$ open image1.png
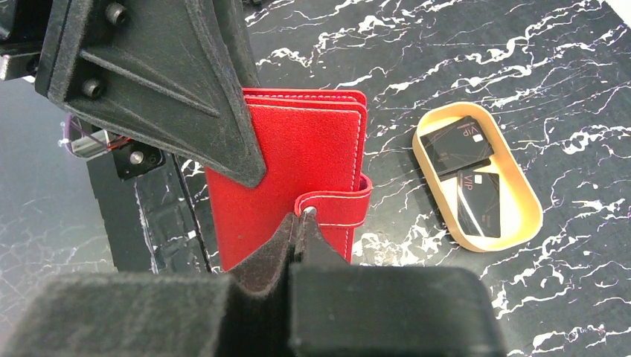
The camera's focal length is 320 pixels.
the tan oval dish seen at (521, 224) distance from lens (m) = 0.399
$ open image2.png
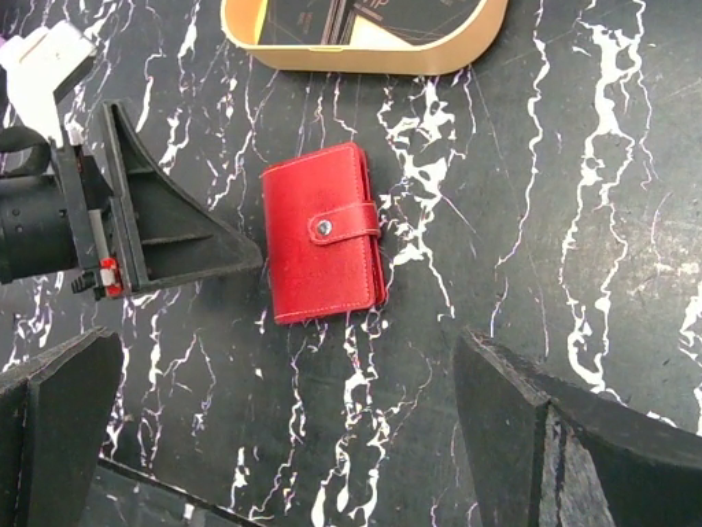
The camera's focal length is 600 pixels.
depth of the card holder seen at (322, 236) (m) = 0.368
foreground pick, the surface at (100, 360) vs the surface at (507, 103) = surface at (100, 360)
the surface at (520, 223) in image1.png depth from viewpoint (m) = 0.401
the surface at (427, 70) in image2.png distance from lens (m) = 0.365
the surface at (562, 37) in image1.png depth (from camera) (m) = 0.486
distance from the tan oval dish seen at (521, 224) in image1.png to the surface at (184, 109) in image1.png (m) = 0.418
